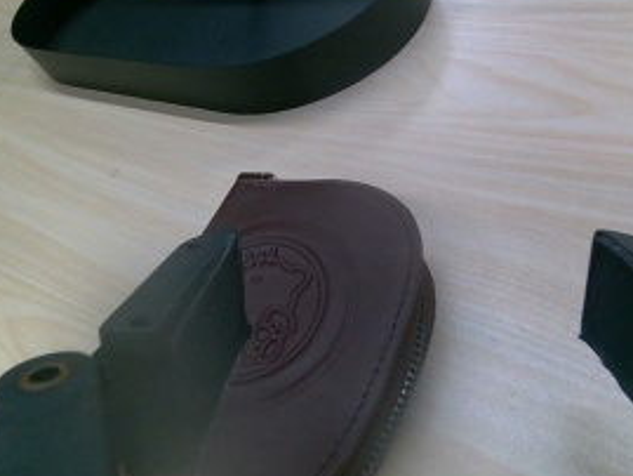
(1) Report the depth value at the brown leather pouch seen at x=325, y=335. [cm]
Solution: 14.0 cm.
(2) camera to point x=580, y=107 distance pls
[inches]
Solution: 7.4 in.
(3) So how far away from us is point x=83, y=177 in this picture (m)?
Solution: 0.275 m.
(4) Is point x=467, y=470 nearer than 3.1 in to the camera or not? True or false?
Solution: False.
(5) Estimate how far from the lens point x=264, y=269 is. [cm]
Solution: 16.2 cm.
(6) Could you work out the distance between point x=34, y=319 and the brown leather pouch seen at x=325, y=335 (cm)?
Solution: 14.7 cm.
